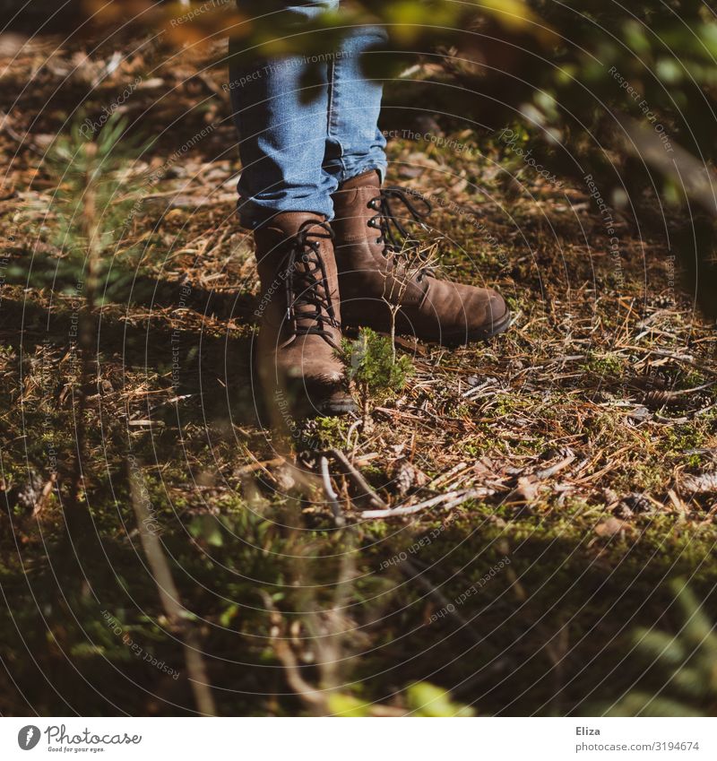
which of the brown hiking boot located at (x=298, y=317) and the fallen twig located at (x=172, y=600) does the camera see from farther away The brown hiking boot
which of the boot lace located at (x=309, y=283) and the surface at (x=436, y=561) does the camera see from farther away The boot lace located at (x=309, y=283)
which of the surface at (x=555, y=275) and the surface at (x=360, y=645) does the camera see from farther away The surface at (x=555, y=275)
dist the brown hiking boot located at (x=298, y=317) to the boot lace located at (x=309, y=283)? ~3.8 centimetres
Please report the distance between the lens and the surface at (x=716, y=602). ~95.4 centimetres
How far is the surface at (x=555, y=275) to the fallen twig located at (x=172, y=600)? ~65.5 centimetres
